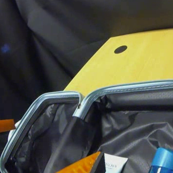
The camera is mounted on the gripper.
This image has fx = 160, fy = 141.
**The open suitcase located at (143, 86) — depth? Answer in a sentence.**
From the viewpoint of this photo, the open suitcase located at (143, 86) is 27.6 centimeters away.

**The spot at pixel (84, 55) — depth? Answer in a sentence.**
From the viewpoint of this photo, the spot at pixel (84, 55) is 87.9 centimeters away.

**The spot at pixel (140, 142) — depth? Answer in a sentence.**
From the viewpoint of this photo, the spot at pixel (140, 142) is 25.2 centimeters away.

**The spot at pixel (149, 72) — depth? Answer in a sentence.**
From the viewpoint of this photo, the spot at pixel (149, 72) is 40.1 centimeters away.

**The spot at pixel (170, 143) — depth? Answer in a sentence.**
From the viewpoint of this photo, the spot at pixel (170, 143) is 21.3 centimeters away.

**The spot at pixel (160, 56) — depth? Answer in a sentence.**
From the viewpoint of this photo, the spot at pixel (160, 56) is 42.7 centimeters away.

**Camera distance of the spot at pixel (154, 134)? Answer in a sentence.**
From where the picture was taken, the spot at pixel (154, 134) is about 24.4 centimeters away.

